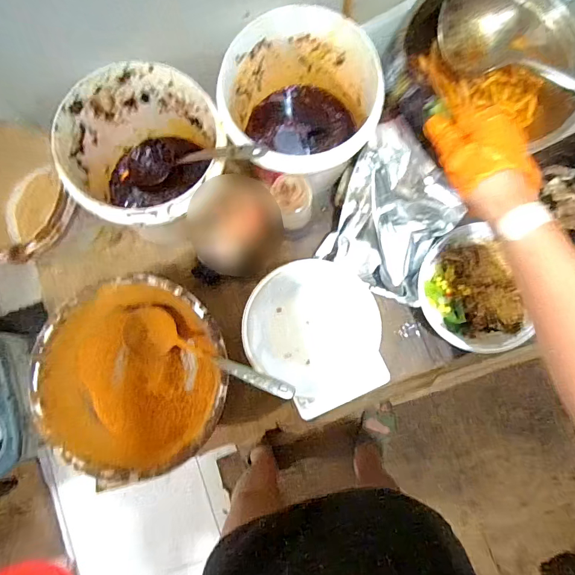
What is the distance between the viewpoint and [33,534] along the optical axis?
5.240 ft

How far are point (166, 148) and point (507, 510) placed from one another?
1564 millimetres

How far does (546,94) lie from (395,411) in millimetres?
1117

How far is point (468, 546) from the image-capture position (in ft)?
4.502

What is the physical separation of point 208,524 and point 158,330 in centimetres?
116.4

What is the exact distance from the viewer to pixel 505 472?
1348mm

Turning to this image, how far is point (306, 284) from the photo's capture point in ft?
1.718

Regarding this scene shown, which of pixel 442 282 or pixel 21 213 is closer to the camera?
pixel 442 282

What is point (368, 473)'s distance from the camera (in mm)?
1314

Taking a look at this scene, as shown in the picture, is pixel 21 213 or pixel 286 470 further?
pixel 286 470

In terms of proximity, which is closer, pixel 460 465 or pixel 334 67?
pixel 334 67

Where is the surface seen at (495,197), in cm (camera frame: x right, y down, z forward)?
(18.5, -8.0, 34.4)

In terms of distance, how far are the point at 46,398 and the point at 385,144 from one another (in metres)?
0.544

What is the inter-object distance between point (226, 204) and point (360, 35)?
0.260 metres

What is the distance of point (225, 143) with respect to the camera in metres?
0.464

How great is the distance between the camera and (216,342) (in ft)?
1.573

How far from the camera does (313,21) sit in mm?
467

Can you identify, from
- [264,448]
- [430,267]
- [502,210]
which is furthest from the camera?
[264,448]

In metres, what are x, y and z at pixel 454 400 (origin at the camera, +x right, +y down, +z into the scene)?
(0.611, 0.413, 1.405)

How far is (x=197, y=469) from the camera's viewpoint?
1445 mm

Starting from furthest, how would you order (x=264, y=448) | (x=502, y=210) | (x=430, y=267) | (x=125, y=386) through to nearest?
(x=264, y=448)
(x=125, y=386)
(x=430, y=267)
(x=502, y=210)

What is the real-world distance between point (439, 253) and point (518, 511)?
51.11 inches

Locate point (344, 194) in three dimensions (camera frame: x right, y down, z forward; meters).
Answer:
(0.079, -0.129, 0.532)
